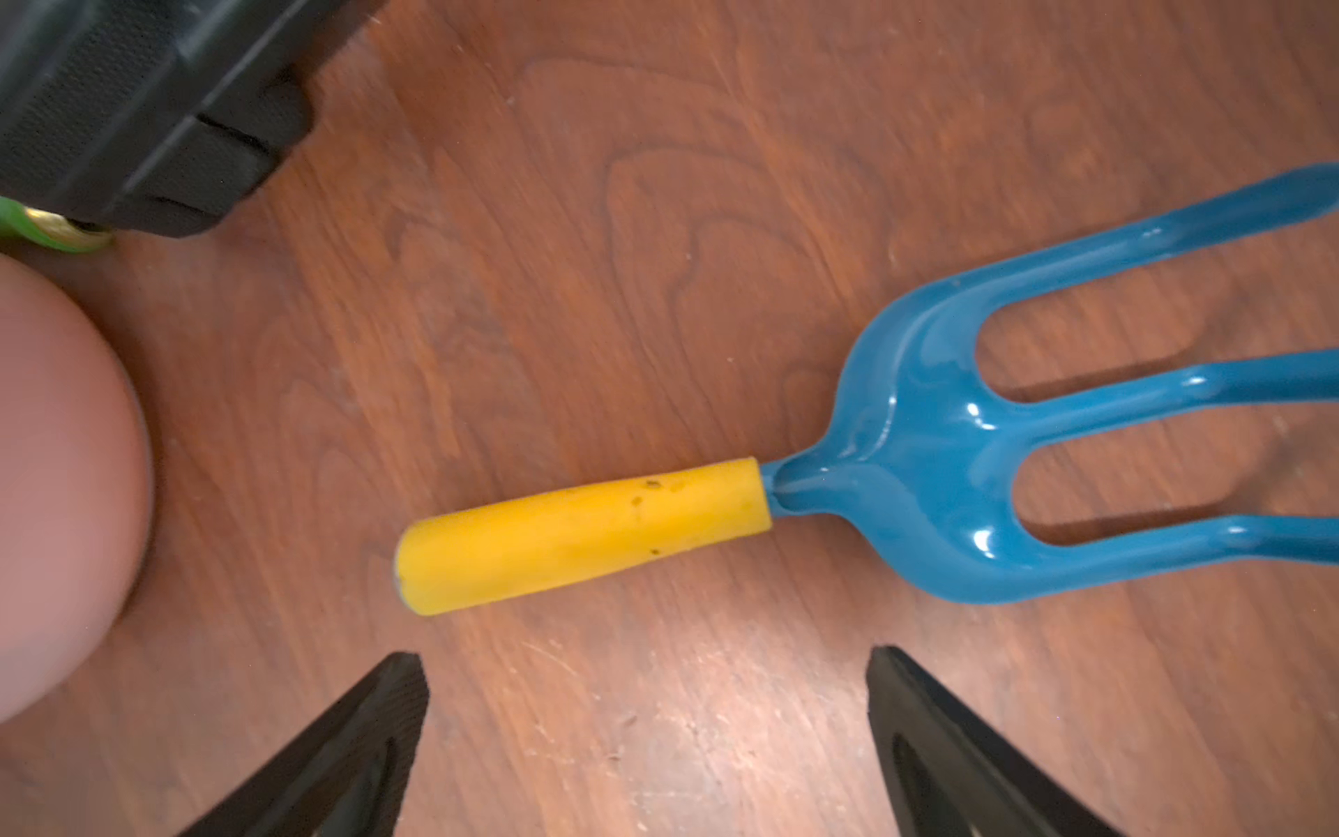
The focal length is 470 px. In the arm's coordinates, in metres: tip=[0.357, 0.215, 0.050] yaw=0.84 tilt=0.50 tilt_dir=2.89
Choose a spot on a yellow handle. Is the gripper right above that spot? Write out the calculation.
Yellow handle: at (579, 536)
Where the gripper would land: (688, 600)
Offset right in the image ≈ -0.024 m
Offset up in the image ≈ 0.021 m
Image right, in the arm's axes = (cos(yaw), sin(yaw)) = (cos(0.84), sin(0.84)) = (0.667, 0.745)
Image up, in the arm's axes = (-sin(yaw), cos(yaw)) = (-0.745, 0.667)
Move = offset right × image right + offset up × image up = -0.024 × (0.667, 0.745) + 0.021 × (-0.745, 0.667) = (-0.032, -0.004) m
Goal = tip + move = (0.357, 0.215) + (-0.032, -0.004) = (0.325, 0.211) m
Length of the move = √((-0.032)² + (-0.004)²) = 0.032 m
Lined up (within 0.02 m)? 0.032 ≥ 0.02, so no
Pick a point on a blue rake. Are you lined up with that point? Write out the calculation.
Blue rake: at (935, 471)
Where the gripper would land: (688, 600)
Offset right in the image ≈ 0.061 m
Offset up in the image ≈ 0.038 m
Image right, in the arm's axes = (cos(yaw), sin(yaw)) = (cos(0.84), sin(0.84)) = (0.667, 0.745)
Image up, in the arm's axes = (-sin(yaw), cos(yaw)) = (-0.745, 0.667)
Move = offset right × image right + offset up × image up = 0.061 × (0.667, 0.745) + 0.038 × (-0.745, 0.667) = (0.012, 0.071) m
Goal = tip + move = (0.357, 0.215) + (0.012, 0.071) = (0.369, 0.286) m
Length of the move = √(0.012² + 0.071²) = 0.072 m
Lined up (within 0.02 m)? 0.072 ≥ 0.02, so no
